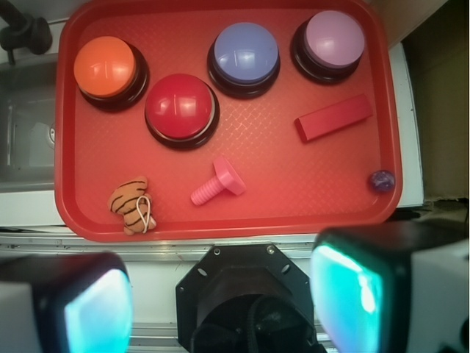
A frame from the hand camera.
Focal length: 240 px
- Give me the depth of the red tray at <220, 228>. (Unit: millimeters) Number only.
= 280
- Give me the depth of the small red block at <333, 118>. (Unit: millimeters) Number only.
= 280
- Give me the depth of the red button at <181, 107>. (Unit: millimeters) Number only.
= 258
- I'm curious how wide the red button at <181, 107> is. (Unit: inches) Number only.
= 3.1
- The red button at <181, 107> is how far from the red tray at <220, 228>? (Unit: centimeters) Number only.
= 14.1
